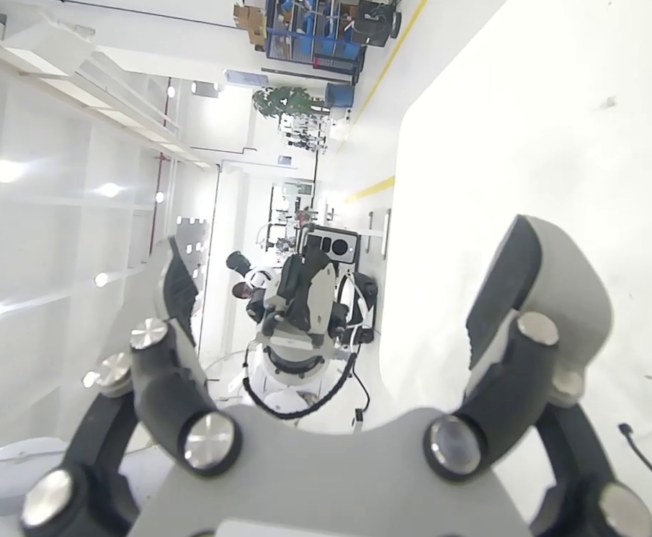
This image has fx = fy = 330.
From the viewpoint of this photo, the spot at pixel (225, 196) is 6.98 m away.
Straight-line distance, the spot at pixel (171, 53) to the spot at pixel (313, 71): 2.02 m.
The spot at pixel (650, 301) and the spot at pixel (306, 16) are 4.95 m apart.
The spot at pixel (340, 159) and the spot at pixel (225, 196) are 2.95 m apart.
